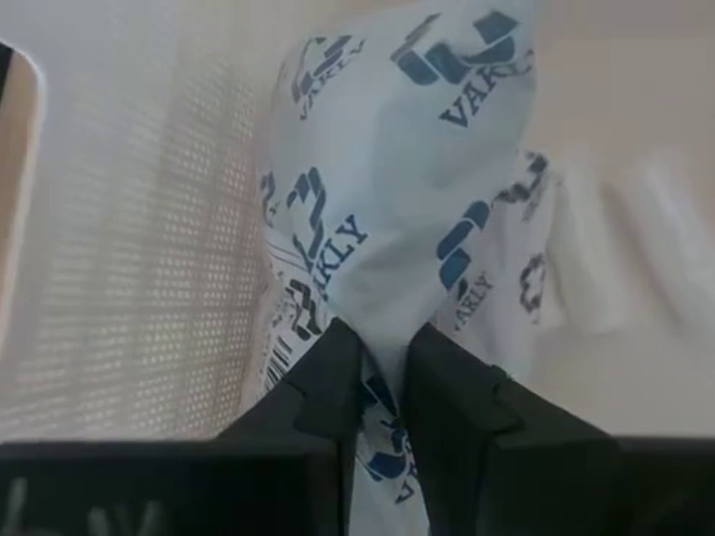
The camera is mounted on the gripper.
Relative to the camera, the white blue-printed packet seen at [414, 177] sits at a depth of 10.7 centimetres.
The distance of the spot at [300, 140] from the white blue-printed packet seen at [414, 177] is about 3.5 centimetres.
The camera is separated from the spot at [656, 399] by 21.5 centimetres.
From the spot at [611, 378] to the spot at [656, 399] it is 1.8 centimetres.
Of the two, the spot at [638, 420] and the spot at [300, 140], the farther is the spot at [638, 420].
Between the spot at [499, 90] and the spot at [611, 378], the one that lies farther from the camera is the spot at [611, 378].
